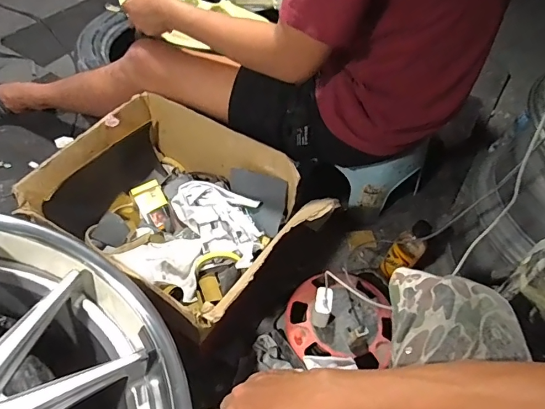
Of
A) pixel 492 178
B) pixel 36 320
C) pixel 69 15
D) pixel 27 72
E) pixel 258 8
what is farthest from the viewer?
pixel 69 15

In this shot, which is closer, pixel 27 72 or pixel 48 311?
pixel 48 311

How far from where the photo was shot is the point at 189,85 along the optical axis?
2.643 ft

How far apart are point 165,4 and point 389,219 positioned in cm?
66.7

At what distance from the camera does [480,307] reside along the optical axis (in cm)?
41.9

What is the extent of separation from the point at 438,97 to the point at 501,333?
44.3cm

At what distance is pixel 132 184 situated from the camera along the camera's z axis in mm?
906

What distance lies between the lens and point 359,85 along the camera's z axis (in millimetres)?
730

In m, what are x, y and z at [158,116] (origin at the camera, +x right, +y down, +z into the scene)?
(-0.236, -0.183, 0.882)

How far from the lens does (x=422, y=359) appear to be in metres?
0.424

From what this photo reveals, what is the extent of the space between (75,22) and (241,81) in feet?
2.873

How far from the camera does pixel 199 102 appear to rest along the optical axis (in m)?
0.811

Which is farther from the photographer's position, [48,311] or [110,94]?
[110,94]

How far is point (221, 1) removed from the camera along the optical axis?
951 mm

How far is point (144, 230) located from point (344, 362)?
0.451 m

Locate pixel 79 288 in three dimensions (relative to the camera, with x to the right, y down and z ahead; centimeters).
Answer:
(-27.7, 12.1, 61.1)

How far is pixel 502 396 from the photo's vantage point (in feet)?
1.152

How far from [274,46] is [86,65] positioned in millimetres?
591

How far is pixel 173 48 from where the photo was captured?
32.23 inches

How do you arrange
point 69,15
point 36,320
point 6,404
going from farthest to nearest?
point 69,15 → point 36,320 → point 6,404

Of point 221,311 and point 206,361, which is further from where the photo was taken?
point 206,361

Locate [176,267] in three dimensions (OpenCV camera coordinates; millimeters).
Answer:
(-161, 107, 719)

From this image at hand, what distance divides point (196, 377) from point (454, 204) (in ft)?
2.405
